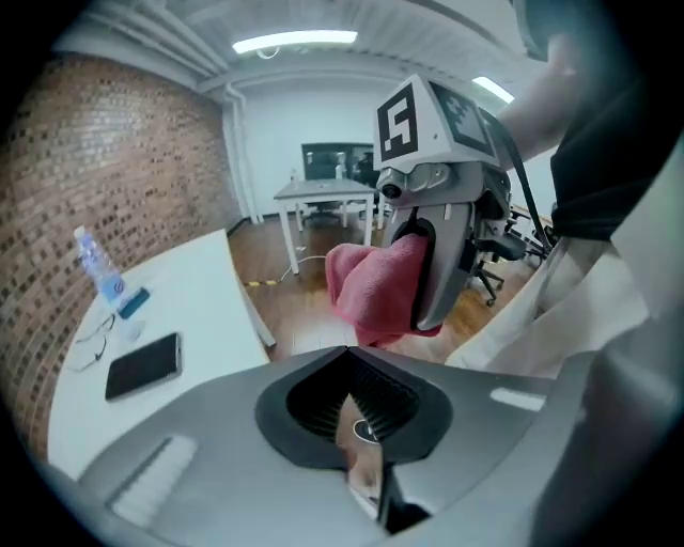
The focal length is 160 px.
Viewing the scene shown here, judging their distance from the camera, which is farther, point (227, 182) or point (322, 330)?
point (227, 182)

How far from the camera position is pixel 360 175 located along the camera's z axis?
2.84 metres

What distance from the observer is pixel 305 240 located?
216.8cm

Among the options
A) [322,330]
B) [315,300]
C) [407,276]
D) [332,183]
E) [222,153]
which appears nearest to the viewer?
[407,276]

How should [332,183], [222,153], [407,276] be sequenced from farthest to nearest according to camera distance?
[222,153] > [332,183] > [407,276]

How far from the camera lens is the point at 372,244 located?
2.04 meters

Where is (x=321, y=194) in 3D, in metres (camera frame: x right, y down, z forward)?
(-0.177, -0.559, 1.147)

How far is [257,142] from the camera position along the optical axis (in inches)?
86.92

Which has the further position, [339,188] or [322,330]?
[339,188]

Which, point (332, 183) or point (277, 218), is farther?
point (277, 218)

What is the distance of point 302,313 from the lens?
45.46 inches

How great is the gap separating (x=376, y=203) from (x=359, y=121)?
5.285 ft

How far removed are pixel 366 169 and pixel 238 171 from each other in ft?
7.91

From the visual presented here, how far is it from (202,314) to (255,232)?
2.70 metres

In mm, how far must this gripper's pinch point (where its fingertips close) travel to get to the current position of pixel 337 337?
968

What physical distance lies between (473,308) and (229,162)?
13.575 ft

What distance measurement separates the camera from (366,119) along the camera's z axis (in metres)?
2.32

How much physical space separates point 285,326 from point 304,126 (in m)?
3.15

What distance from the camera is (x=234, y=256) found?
1.84 m

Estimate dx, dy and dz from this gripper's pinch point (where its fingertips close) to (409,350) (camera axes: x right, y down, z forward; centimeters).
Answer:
(39.5, 45.5, 78.5)

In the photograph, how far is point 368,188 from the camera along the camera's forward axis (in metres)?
1.27

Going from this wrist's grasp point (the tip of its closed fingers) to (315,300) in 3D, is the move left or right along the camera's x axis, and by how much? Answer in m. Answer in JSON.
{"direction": "left", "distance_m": 0.238}

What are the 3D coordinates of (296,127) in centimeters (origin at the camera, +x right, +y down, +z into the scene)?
(-84.0, -247.8, 222.5)

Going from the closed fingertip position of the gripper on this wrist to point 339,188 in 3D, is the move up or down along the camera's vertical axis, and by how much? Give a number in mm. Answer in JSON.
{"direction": "up", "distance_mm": 733}

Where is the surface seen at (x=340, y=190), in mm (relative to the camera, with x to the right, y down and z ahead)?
(-33, -610, 1181)

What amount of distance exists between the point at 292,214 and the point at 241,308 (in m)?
3.34

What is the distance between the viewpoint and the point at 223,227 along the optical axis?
224.5cm
